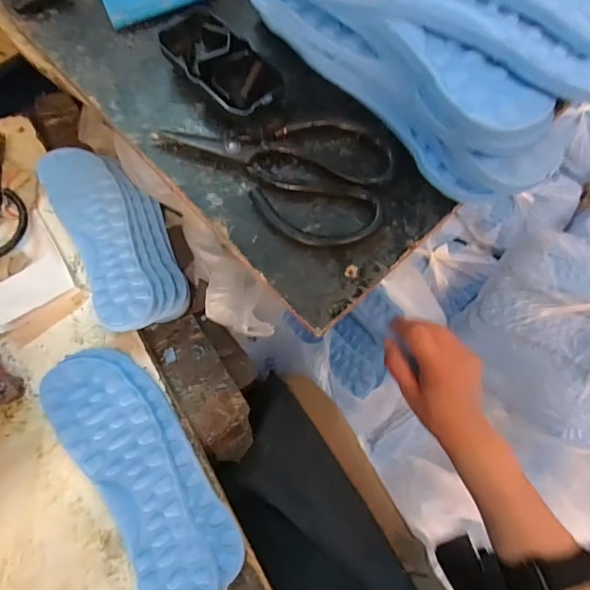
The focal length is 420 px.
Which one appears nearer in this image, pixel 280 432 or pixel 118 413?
pixel 118 413

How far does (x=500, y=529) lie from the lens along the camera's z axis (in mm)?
364

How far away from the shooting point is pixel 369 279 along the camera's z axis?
0.284 meters

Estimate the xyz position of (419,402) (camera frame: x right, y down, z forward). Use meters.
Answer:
(0.114, 0.099, 0.399)

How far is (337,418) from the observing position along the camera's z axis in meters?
0.498

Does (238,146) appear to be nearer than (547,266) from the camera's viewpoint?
Yes

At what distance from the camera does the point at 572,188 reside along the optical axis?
985 millimetres

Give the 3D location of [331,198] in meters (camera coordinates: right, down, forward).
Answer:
(0.026, -0.070, 0.303)

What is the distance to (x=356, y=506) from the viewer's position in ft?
1.392

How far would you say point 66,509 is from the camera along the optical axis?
1.244 ft

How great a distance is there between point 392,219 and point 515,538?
0.277 metres

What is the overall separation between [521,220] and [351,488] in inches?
30.72

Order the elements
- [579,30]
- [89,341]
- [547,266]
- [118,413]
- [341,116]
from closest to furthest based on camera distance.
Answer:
[579,30], [341,116], [118,413], [89,341], [547,266]

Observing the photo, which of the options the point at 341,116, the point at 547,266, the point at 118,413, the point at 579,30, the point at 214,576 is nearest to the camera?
the point at 579,30

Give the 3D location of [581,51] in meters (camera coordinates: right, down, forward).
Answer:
(0.169, -0.145, 0.253)

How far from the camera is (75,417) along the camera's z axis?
390 millimetres

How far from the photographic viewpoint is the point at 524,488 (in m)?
0.373

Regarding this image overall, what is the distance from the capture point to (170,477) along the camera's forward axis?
0.377m

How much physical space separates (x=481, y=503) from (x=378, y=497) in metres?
0.111

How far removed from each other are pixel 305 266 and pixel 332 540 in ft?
0.897

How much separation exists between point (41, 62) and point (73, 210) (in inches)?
5.96

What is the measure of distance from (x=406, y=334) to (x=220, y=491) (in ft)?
0.745
